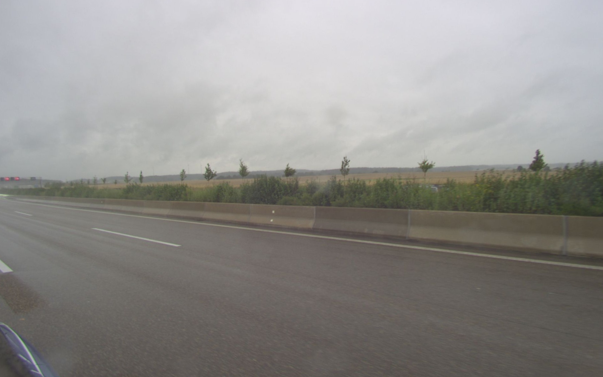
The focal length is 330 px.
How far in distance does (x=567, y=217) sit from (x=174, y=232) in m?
11.3

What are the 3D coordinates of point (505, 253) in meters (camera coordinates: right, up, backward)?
(4.86, -1.51, -8.15)

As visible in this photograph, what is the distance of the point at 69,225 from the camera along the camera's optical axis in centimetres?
1441

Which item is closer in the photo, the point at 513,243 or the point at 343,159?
the point at 513,243

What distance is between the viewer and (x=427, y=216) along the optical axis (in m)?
9.46

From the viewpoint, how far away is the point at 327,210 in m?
11.7

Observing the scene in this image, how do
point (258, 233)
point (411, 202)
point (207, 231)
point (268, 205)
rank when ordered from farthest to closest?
point (268, 205) → point (207, 231) → point (258, 233) → point (411, 202)

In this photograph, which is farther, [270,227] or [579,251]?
[270,227]

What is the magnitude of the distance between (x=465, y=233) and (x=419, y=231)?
1174 mm

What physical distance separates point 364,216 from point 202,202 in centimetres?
997

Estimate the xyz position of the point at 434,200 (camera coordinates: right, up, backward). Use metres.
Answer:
(3.84, -0.32, -9.77)

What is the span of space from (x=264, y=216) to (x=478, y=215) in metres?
7.84

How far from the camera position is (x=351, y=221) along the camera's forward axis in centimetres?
1102

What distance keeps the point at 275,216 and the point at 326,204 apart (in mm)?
2292

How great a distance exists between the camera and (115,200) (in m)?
24.3

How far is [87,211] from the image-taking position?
81.5 feet

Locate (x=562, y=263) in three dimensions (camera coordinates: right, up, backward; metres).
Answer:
(5.04, -1.40, -6.62)

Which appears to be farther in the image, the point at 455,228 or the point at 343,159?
the point at 343,159

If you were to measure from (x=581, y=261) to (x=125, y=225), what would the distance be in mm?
15155

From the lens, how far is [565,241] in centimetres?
749

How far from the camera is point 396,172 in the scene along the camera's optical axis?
10.9m

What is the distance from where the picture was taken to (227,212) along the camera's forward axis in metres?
15.4

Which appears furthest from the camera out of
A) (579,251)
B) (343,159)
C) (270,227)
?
(343,159)
